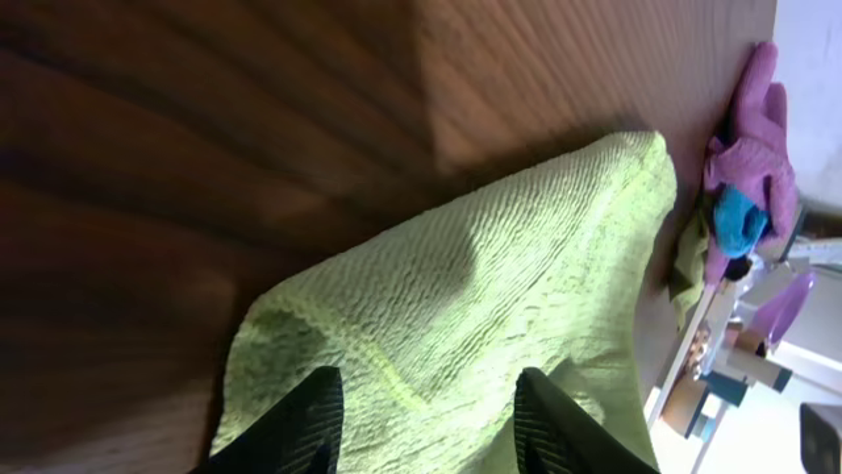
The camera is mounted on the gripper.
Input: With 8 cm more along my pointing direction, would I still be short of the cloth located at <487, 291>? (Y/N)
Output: N
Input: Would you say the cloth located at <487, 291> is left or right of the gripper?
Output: right
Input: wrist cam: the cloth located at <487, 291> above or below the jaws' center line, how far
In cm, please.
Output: 0.4 up
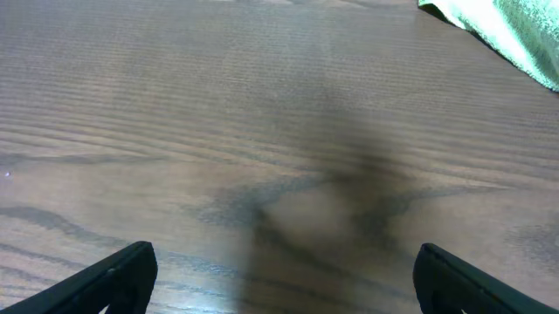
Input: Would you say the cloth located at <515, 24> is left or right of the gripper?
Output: right
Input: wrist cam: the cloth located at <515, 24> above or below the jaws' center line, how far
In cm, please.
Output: 6.9 up
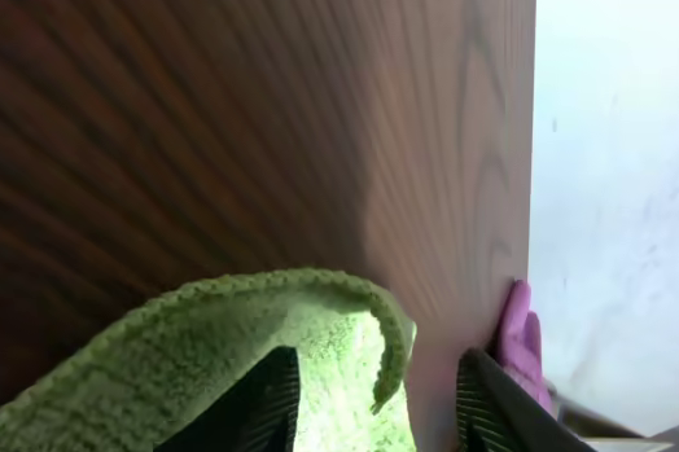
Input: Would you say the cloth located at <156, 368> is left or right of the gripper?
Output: left
